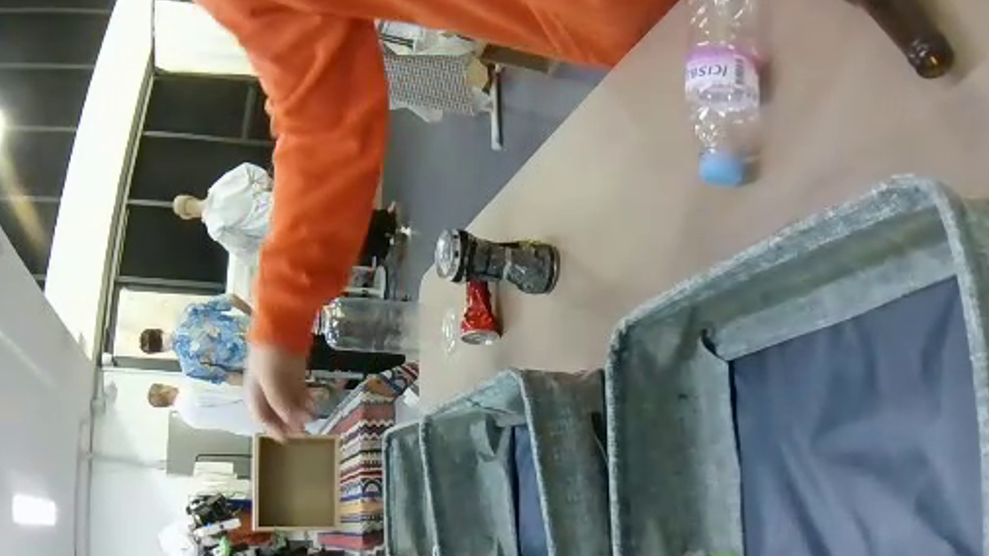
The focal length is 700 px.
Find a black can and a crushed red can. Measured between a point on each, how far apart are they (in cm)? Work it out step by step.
Black can: at (465, 257), depth ≈ 75.5 cm
Crushed red can: at (482, 329), depth ≈ 91.9 cm
Offset across the image ≈ 7.1 cm
Depth offset = 91.9 − 75.5 = 16.4 cm
Total distance = √(offset across the image² + depth offset²) = √(7.1² + 16.4²) = 17.9 cm
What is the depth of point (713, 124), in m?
0.471
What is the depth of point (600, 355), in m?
0.681
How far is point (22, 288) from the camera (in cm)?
369.1
